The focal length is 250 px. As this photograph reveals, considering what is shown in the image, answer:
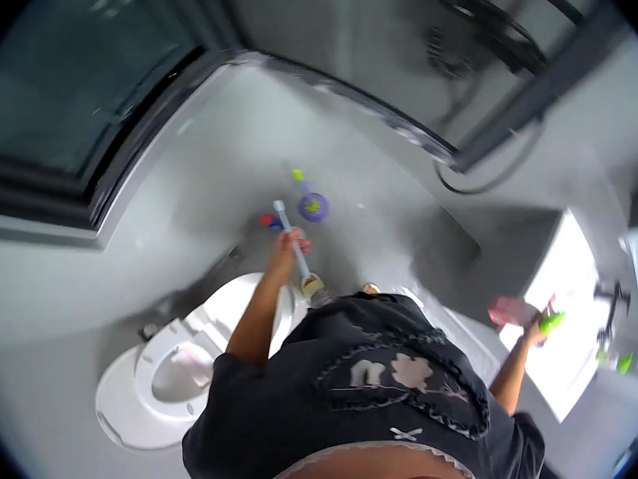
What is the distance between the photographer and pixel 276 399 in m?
0.184

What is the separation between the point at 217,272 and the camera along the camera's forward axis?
1.304 metres

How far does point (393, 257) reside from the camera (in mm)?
1319

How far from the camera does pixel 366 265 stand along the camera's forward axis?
136.4 cm

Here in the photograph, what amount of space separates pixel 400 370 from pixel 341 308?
16.9 cm

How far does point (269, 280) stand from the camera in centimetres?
45.6

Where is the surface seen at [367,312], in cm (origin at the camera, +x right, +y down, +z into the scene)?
(7.4, 11.4, 36.5)

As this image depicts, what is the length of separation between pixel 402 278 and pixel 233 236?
98.2cm

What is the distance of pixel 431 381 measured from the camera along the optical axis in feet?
0.706

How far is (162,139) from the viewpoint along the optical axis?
551 millimetres

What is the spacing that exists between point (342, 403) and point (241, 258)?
1.347 m

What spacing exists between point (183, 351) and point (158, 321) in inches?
9.63

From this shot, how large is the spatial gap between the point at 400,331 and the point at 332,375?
0.144 metres

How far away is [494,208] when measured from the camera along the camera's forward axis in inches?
30.16

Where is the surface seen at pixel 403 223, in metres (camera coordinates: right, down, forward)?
(0.470, -0.091, 1.302)

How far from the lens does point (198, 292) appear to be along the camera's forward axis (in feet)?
3.832

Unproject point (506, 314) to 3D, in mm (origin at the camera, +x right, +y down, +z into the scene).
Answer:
(513, 203, 505)

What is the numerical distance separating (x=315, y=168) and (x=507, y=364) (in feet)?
4.067
